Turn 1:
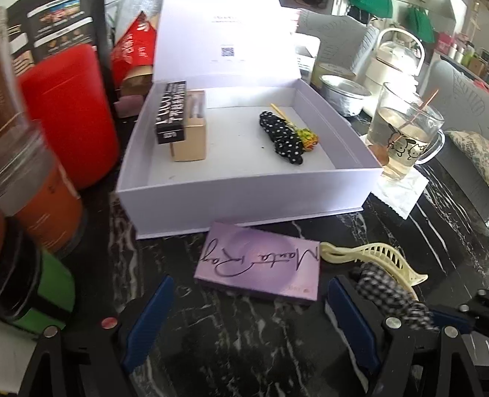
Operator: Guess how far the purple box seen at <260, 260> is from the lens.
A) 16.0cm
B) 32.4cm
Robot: A) 16.0cm
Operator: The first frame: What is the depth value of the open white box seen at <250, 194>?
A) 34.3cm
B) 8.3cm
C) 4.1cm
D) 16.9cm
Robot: D) 16.9cm
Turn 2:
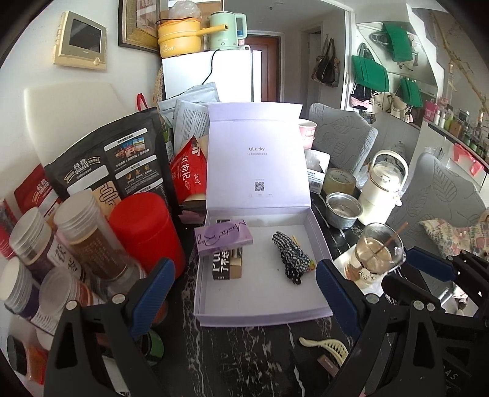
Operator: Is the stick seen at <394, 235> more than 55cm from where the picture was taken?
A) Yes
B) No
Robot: B) No
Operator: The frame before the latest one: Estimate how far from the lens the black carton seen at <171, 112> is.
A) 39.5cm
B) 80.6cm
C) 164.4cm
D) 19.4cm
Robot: D) 19.4cm
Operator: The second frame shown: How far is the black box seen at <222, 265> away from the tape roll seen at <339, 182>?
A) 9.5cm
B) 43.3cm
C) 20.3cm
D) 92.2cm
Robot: B) 43.3cm
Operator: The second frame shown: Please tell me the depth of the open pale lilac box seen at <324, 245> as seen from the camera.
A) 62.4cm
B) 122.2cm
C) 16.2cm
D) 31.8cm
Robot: D) 31.8cm
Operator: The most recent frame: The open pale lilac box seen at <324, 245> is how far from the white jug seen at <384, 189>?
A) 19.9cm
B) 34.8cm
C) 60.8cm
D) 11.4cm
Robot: A) 19.9cm
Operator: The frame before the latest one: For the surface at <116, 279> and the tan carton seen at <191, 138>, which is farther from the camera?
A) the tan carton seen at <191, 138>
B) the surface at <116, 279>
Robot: A) the tan carton seen at <191, 138>
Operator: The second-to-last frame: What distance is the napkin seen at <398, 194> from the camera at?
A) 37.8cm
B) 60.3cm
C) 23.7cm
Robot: C) 23.7cm
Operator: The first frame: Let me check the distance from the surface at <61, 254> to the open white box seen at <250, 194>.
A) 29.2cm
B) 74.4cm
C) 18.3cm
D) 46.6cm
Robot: C) 18.3cm
